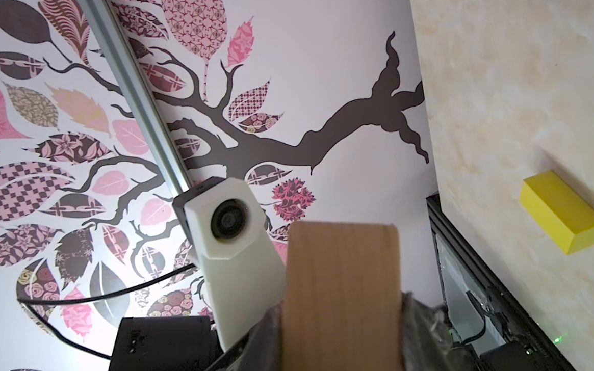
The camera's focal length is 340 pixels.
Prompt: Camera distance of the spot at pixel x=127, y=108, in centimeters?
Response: Around 58.3 cm.

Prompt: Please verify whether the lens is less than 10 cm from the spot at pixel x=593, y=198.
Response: nope

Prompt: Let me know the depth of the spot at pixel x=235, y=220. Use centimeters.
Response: The camera is 19.3 cm from the spot at pixel x=235, y=220.

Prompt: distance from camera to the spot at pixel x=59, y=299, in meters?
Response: Somewhere near 0.729 m.

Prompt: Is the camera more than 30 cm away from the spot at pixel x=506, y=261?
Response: yep

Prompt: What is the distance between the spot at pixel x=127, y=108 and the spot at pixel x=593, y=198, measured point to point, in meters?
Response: I'd say 0.622 m.

